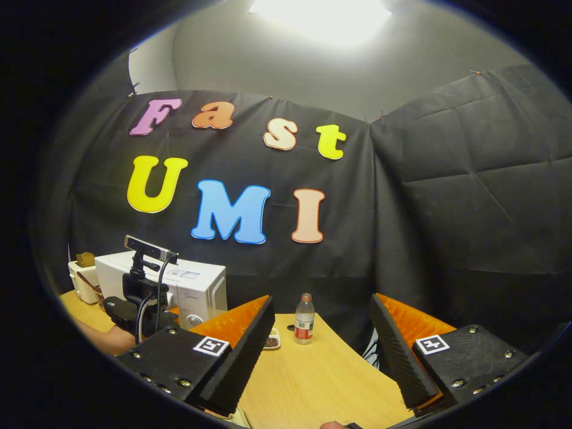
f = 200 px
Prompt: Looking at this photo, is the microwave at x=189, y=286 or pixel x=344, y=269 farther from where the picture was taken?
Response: pixel x=344, y=269

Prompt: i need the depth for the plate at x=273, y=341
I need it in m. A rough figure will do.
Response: 0.48

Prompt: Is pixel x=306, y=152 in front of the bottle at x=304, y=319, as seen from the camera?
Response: No.

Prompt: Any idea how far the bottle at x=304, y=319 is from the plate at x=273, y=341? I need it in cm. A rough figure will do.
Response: 14

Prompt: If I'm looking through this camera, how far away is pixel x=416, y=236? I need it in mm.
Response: 657

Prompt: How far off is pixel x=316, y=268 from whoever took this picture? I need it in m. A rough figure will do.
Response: 0.89

